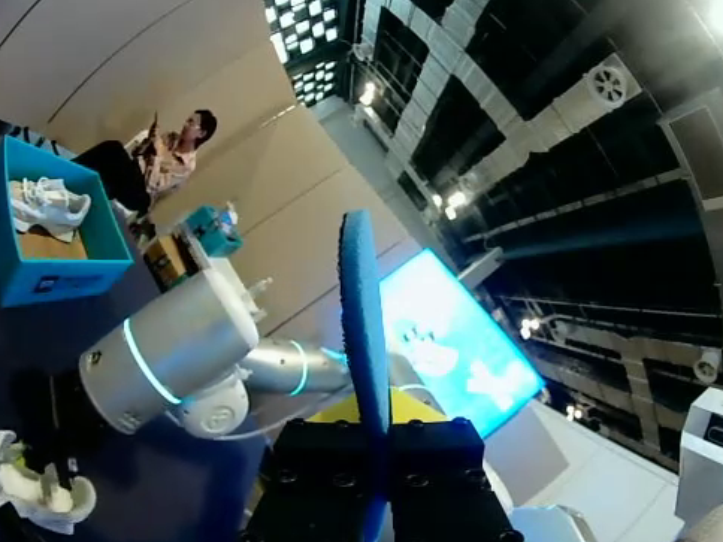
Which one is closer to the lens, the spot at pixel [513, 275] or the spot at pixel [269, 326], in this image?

spot at pixel [269, 326]

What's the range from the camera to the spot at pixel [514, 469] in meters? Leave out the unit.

1.90

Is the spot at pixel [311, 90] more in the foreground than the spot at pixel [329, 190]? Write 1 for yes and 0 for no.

0

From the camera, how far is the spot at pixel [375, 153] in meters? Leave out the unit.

7.35

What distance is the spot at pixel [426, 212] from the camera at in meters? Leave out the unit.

7.45

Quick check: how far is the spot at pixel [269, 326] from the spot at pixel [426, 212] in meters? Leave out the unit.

5.98

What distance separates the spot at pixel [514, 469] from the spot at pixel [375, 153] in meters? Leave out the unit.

7.09

